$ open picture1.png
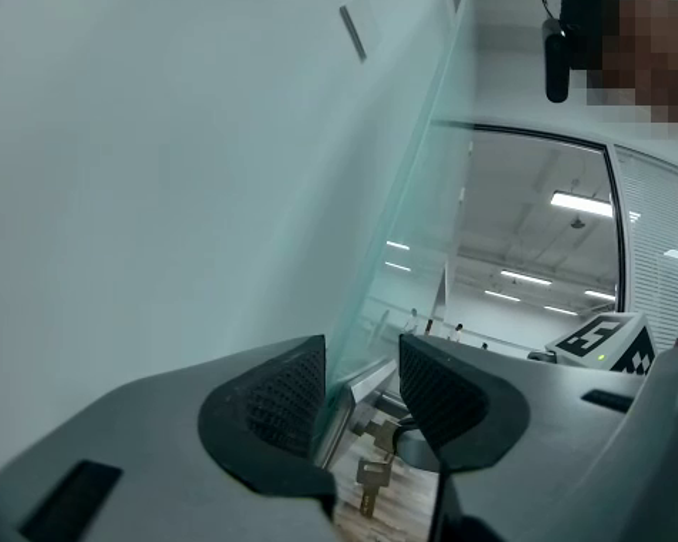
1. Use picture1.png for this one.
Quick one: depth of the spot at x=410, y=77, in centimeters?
31.0 centimeters.
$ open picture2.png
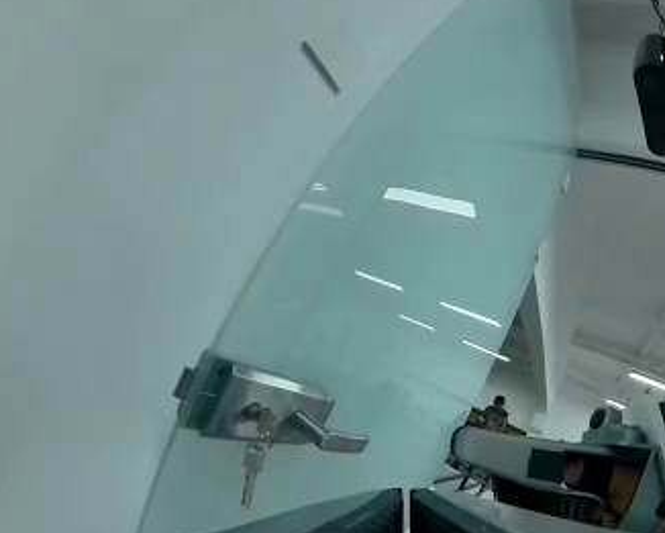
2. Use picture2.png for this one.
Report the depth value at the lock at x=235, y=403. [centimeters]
27.0 centimeters.
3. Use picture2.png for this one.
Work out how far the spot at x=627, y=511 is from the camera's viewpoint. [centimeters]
8.7 centimeters.
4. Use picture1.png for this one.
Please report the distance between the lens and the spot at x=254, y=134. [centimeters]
15.3 centimeters.
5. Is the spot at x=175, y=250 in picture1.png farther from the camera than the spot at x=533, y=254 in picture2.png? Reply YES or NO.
NO.
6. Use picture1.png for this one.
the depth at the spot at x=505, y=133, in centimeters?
91.8 centimeters.
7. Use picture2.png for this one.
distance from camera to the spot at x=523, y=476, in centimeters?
12.6 centimeters.
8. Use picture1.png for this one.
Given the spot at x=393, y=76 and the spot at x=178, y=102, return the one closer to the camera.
The spot at x=178, y=102.
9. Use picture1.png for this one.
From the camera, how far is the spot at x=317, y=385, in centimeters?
9.8 centimeters.
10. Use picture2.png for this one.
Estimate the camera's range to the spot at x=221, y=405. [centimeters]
26.2 centimeters.
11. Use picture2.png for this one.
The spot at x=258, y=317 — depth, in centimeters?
29.2 centimeters.
